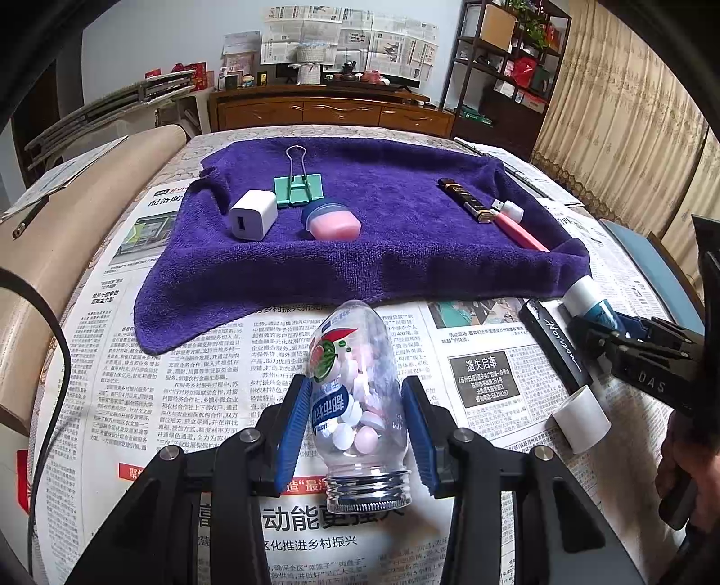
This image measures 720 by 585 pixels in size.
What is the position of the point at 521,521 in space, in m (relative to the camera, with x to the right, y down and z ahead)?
(0.046, 0.058, 0.049)

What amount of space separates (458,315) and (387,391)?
9.5 cm

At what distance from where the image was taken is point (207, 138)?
373 millimetres

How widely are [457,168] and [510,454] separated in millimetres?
340

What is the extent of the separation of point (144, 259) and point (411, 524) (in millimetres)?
245

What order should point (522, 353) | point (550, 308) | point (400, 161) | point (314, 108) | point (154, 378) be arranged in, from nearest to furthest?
point (154, 378) < point (522, 353) < point (550, 308) < point (400, 161) < point (314, 108)

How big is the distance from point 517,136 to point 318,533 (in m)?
2.99

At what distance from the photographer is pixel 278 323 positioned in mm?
150

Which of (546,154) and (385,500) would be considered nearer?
(385,500)

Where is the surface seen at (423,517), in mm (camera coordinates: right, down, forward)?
(30, 89, 94)

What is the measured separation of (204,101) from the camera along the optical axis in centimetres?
124.9

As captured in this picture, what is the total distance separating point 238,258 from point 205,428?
85 mm

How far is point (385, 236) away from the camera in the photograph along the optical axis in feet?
0.67

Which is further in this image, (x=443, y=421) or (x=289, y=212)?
(x=289, y=212)

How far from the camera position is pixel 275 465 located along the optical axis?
0.07m

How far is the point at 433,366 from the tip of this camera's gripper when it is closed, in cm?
4.4

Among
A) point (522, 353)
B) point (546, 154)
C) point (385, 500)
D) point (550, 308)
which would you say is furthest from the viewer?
point (546, 154)

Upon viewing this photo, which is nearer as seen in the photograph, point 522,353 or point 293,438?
point 293,438

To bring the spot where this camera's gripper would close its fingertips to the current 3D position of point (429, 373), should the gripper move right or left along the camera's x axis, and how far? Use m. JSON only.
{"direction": "right", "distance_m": 0.039}

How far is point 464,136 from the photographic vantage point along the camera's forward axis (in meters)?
1.89

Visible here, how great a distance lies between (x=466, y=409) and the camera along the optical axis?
129 millimetres

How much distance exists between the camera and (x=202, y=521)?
8.0cm

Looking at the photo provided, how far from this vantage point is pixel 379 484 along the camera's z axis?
0.255 ft

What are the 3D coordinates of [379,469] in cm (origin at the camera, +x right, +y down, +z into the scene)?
(0.8, 5.1, 8.0)

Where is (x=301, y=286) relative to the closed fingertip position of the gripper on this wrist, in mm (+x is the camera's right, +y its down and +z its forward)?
(-29, -49, 16)

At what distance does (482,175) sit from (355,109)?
181.8 centimetres

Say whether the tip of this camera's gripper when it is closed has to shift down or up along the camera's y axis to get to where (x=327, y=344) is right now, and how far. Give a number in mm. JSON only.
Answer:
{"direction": "up", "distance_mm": 23}
